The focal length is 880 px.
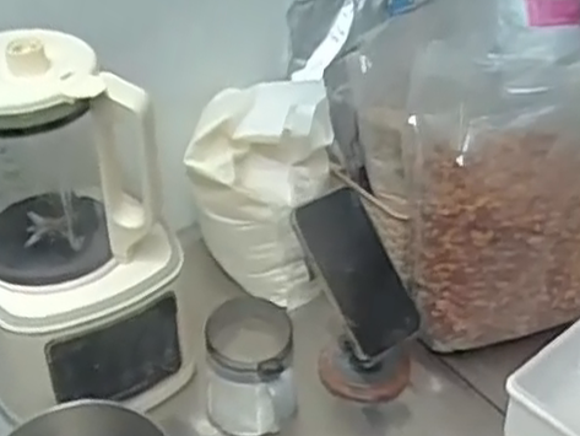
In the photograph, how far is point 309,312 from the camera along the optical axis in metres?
0.956

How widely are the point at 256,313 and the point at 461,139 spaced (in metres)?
0.272

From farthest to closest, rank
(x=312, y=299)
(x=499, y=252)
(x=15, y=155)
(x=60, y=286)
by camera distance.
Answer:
(x=312, y=299) > (x=499, y=252) > (x=60, y=286) > (x=15, y=155)

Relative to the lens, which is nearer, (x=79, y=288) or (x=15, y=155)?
(x=15, y=155)

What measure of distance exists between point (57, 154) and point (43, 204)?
0.094 meters

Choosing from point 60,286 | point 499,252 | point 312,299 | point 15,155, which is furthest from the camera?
point 312,299

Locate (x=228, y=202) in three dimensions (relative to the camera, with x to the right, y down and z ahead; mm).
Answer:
(-64, -17, 915)

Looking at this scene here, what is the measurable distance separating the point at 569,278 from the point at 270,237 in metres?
0.310

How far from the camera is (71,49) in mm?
707

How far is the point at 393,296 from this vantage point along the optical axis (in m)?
0.835

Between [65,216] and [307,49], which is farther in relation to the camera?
[307,49]

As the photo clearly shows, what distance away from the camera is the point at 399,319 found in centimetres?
83.3

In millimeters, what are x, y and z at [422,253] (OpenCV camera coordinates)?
(132, 35, 871)

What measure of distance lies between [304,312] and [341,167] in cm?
17.1

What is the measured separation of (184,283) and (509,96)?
1.399 ft

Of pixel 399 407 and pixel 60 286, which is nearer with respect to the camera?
pixel 60 286

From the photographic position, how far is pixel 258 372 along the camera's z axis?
0.773 m

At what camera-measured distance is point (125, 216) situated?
30.11 inches

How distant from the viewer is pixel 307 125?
90.1cm

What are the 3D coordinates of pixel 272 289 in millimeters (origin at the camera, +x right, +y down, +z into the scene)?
(-19, 79, 968)

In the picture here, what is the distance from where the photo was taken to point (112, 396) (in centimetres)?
79.4

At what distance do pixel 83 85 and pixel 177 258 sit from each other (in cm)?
20.5

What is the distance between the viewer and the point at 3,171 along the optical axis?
68.2 centimetres
